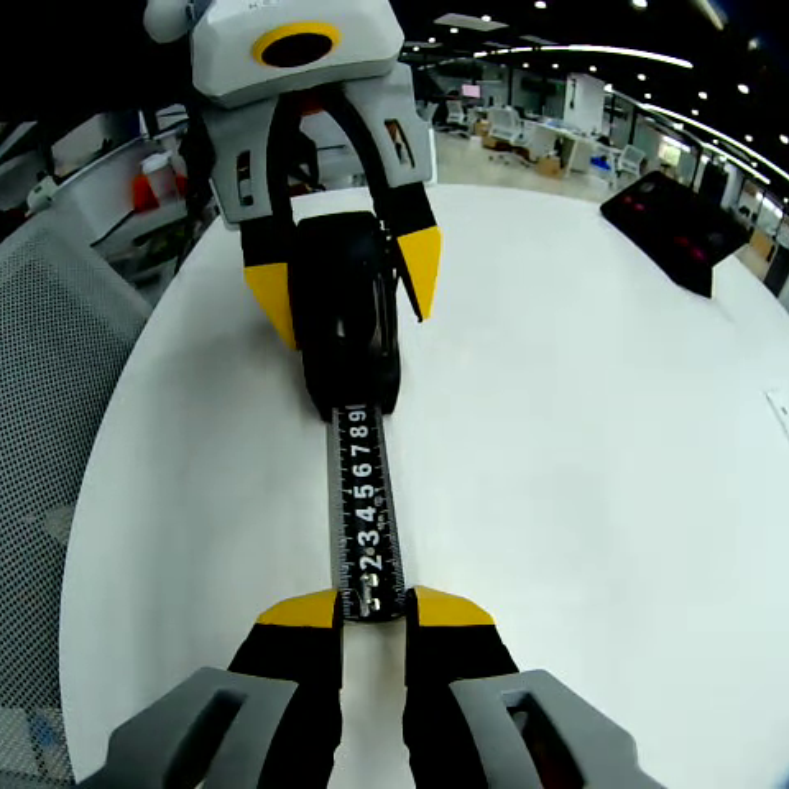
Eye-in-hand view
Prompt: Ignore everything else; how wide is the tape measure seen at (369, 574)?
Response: roughly 0.024 meters

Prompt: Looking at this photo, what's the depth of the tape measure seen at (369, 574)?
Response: roughly 0.117 meters

